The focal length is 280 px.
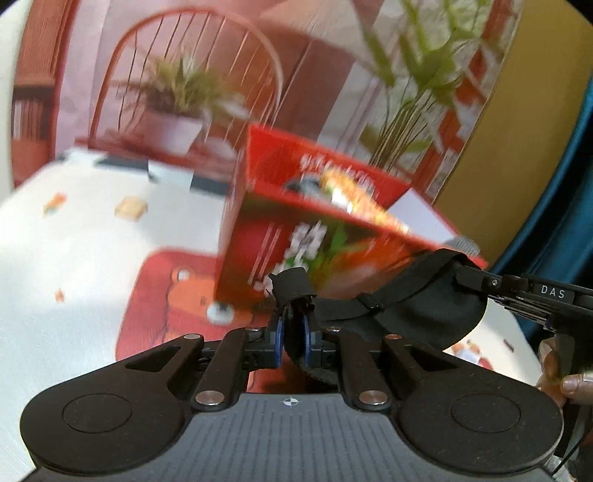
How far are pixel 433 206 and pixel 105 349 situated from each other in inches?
33.03

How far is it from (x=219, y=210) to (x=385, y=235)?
0.857 ft

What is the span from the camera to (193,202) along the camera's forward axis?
15.69 inches

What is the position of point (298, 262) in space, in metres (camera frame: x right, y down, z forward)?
(0.006, 0.010, 0.247)

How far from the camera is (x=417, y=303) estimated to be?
18.0cm

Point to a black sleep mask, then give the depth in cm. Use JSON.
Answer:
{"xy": [427, 311], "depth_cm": 17.9}

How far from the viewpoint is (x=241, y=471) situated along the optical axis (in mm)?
37

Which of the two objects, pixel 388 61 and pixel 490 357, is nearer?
pixel 490 357

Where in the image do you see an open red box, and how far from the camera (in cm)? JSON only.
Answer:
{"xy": [255, 229], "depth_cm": 22.3}

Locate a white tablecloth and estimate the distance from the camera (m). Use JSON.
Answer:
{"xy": [74, 260], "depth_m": 0.229}

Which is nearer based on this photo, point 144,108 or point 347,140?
point 144,108

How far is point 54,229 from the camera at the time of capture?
0.242m

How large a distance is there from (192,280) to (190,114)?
0.428 m

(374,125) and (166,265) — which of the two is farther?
(374,125)

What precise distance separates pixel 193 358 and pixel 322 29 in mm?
622

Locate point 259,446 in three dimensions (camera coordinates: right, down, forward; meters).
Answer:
(-0.006, 0.038, 0.044)

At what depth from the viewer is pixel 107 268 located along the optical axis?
0.243 metres

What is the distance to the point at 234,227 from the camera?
0.220m

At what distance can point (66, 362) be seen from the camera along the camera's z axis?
152mm

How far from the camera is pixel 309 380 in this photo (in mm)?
229
